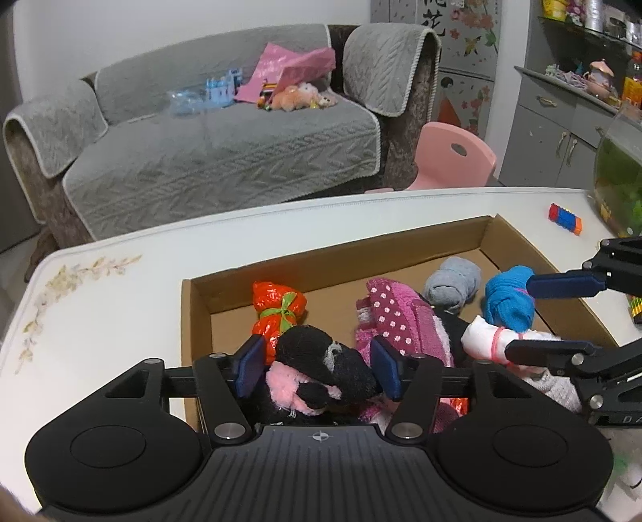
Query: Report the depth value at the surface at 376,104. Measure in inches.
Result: Around 36 in.
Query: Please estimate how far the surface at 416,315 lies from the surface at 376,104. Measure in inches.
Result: Around 39 in, point to point.
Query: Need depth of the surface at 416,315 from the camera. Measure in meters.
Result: Approximately 0.16 m.
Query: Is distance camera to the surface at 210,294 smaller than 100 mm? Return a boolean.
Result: False
